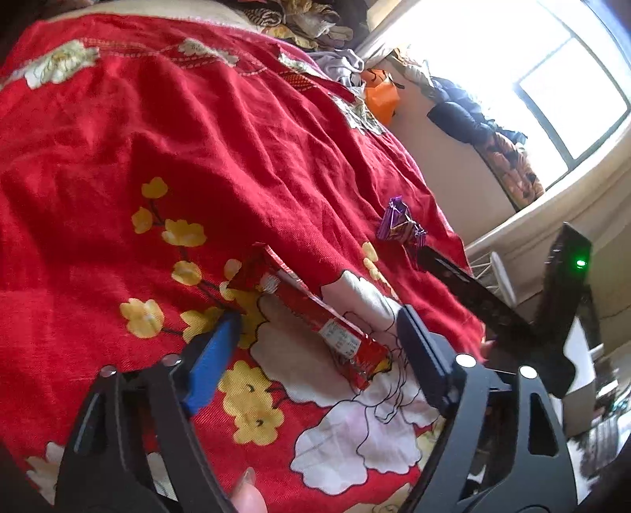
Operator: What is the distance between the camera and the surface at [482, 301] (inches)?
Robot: 5.4 inches.
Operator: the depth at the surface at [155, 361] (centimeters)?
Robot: 7.6 centimeters.
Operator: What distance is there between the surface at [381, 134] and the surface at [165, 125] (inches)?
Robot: 15.1 inches.
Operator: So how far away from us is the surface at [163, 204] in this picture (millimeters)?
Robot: 111 millimeters.
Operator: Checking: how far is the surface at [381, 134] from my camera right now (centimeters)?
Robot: 40.5 centimeters.
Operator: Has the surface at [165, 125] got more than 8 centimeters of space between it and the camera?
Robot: Yes.
